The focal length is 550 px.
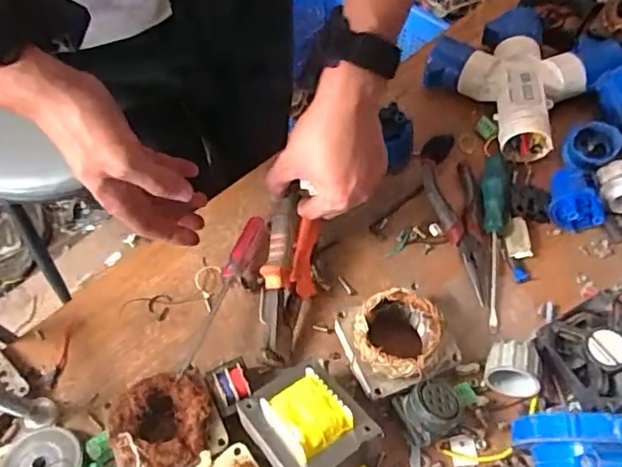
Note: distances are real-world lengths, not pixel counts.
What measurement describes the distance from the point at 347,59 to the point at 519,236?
0.254 m

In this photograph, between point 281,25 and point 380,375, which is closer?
point 380,375

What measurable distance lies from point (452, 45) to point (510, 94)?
0.289 feet

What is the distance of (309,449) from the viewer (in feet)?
1.260

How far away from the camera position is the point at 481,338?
48.9 cm

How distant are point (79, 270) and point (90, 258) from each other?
1.57 inches

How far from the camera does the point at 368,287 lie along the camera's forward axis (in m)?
0.521

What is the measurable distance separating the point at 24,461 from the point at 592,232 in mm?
538

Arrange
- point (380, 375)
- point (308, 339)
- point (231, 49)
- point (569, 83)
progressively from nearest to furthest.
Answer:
point (380, 375) → point (308, 339) → point (569, 83) → point (231, 49)

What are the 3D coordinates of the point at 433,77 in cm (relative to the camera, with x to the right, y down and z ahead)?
(14.0, -17.8, 63.4)

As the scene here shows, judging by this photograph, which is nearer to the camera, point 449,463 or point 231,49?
point 449,463

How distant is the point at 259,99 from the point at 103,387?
0.391 m

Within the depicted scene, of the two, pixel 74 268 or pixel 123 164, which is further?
pixel 74 268

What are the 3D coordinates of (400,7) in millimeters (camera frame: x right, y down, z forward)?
(62, -158, 389)

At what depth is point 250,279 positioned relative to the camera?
0.532 m

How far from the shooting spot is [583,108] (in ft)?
1.886

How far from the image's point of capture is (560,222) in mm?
535

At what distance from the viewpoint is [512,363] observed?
1.434 feet

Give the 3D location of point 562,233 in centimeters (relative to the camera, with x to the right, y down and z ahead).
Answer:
(24.5, 0.0, 53.9)

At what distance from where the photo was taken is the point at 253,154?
688 mm

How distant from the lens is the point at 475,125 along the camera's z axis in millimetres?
608

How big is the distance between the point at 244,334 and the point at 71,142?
22.7 cm

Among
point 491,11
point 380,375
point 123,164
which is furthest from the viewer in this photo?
point 491,11
